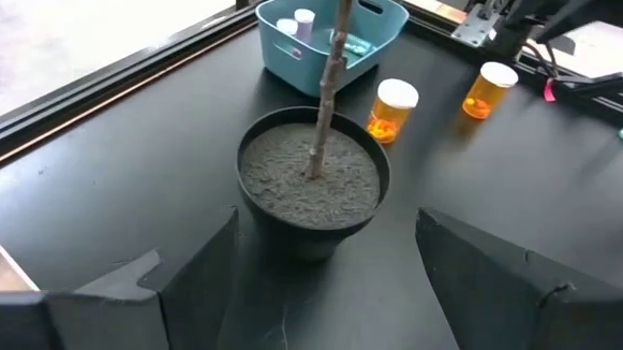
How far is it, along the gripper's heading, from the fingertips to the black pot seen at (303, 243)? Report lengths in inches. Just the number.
4.9
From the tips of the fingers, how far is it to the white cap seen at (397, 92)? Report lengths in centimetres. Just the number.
31.4
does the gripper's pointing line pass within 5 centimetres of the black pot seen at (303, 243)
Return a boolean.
False
